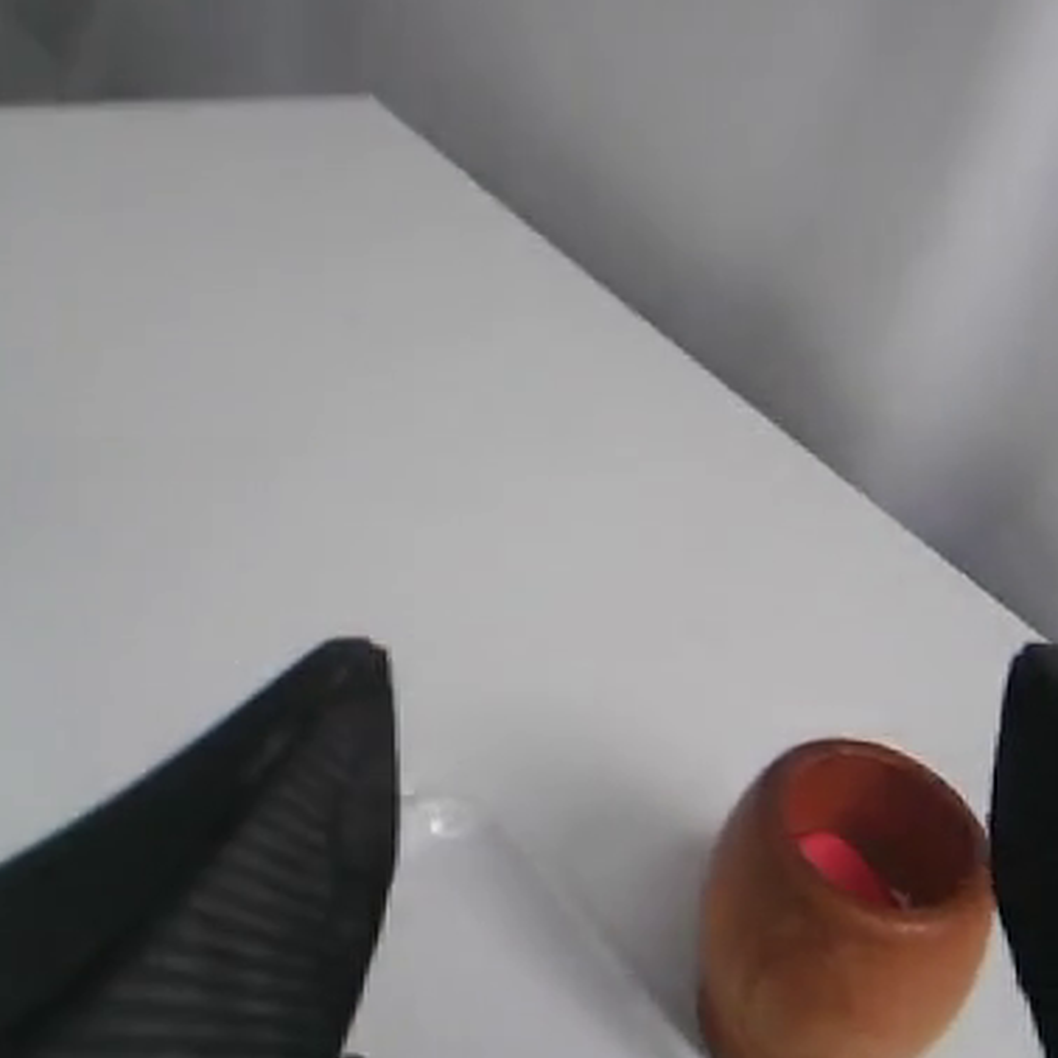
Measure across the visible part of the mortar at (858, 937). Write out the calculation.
True size ≈ 10.0 cm
Opposite edges: (703, 886), (977, 977)
Apparent size = sqrt((977 - 703)^2 + (977 - 886)^2) = 289 px
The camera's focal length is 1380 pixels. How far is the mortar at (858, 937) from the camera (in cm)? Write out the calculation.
Distance from the camera = focal length * true size / apparent size = 1380 * 10.0 / 289 = 47.8 cm
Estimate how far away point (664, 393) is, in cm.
93.0
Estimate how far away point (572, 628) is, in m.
0.70
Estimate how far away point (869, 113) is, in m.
0.93
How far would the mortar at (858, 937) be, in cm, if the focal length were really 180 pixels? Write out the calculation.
Distance from the camera = focal length * true size / apparent size = 180 * 10.0 / 289 = 6.2 cm
